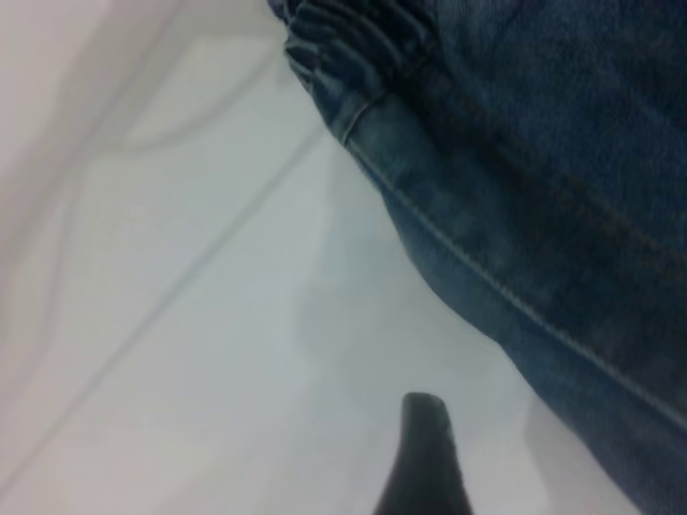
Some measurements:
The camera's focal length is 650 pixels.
1. I'd like the distance from the camera to the point at [115, 471].
(A) 11 inches
(B) 22 inches
(C) 44 inches
(D) 6 inches
(A)
2. Is the gap between the camera and the point at [26, 465] smaller than 7 inches?
(A) No
(B) Yes
(A)
3. How far is the point at [233, 444] away from the point at [115, 471]?
(A) 1 inch
(B) 3 inches
(C) 2 inches
(B)
4. Depth to the point at [173, 433], please.
(A) 30 inches
(B) 11 inches
(C) 18 inches
(B)
5. I'd like the distance from the camera to the point at [292, 258].
(A) 10 inches
(B) 17 inches
(A)
6. dist the point at [173, 433] to the point at [292, 258]?
(A) 2 inches
(B) 1 inch
(C) 4 inches
(D) 8 inches
(C)
7. What's the distance from my viewpoint to the point at [233, 444]?
(A) 6 inches
(B) 10 inches
(B)
8. How far does the point at [259, 475] lie from the point of view of this shot?
(A) 5 inches
(B) 10 inches
(C) 7 inches
(D) 14 inches
(B)
